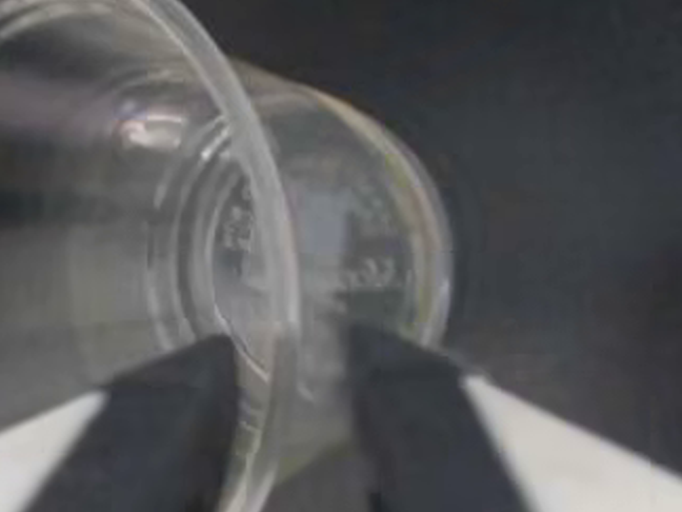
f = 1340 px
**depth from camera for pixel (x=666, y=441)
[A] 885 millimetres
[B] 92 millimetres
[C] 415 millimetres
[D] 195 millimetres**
D

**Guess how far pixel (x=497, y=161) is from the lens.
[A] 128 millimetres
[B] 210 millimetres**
B

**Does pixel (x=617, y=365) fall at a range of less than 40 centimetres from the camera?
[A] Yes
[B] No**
A

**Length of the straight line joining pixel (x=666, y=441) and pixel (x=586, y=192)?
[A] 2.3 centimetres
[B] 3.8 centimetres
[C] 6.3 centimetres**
B

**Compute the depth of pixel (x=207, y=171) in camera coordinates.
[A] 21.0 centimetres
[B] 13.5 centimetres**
A

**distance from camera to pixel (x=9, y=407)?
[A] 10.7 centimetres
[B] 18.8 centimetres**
B

